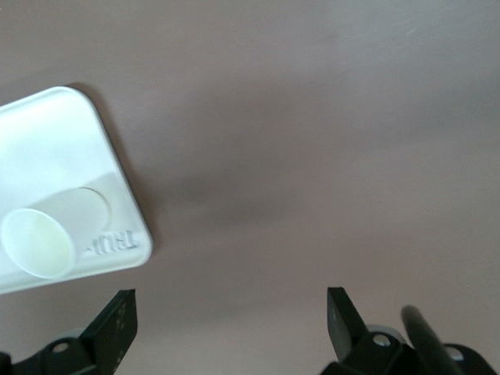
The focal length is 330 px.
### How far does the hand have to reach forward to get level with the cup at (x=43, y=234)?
157 mm in the pointing direction.

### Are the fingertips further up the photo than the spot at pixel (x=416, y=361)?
Yes.

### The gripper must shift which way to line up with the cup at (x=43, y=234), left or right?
Pretty sure it's left.

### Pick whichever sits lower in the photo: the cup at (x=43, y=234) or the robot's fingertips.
The robot's fingertips are lower in the photo.

